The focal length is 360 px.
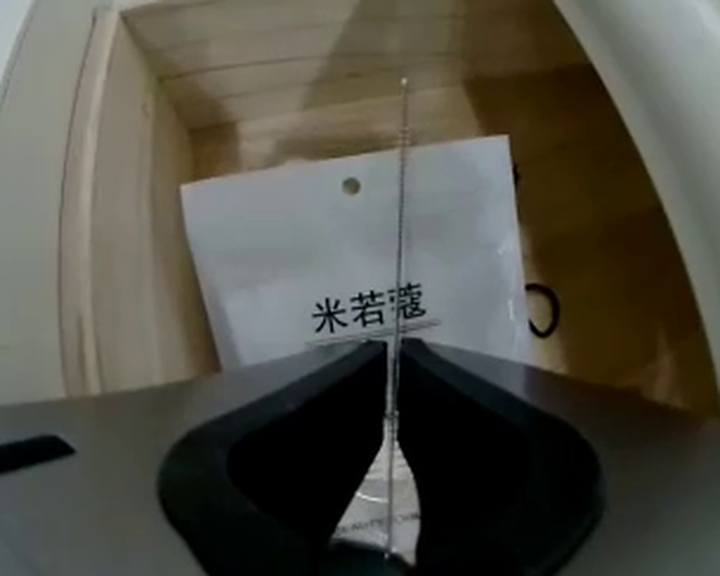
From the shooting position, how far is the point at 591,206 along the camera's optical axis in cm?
16.2

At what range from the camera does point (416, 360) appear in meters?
0.102

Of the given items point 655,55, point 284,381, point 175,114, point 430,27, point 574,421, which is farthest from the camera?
point 175,114

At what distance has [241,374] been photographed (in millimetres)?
95

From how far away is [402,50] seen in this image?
0.130 metres

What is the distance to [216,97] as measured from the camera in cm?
13.9

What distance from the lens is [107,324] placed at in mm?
85

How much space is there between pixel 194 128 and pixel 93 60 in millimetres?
80

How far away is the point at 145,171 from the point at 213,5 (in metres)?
0.061

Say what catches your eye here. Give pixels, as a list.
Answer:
- thin pale sachet (404, 190)

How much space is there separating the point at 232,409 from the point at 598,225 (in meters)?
0.180

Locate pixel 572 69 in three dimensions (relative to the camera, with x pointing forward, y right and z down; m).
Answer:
(0.160, 0.127, -0.123)

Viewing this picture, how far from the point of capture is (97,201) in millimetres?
82

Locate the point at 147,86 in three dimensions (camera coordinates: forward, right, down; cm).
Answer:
(11.0, -8.3, -6.9)

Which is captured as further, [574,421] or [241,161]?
[241,161]

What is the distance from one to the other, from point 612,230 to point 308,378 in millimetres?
168

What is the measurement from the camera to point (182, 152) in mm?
151

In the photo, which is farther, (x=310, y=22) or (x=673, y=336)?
(x=673, y=336)
